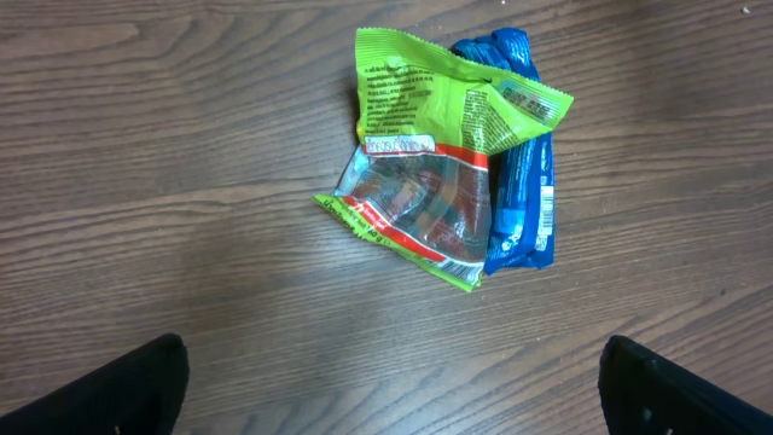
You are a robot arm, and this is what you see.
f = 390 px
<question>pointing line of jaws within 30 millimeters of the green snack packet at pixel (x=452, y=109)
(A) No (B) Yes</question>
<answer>A</answer>
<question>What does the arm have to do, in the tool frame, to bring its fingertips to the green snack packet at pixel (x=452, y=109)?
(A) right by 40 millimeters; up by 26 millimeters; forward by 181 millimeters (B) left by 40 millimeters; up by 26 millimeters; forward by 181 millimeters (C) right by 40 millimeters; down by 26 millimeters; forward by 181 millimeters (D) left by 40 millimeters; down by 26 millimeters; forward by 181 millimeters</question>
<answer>A</answer>
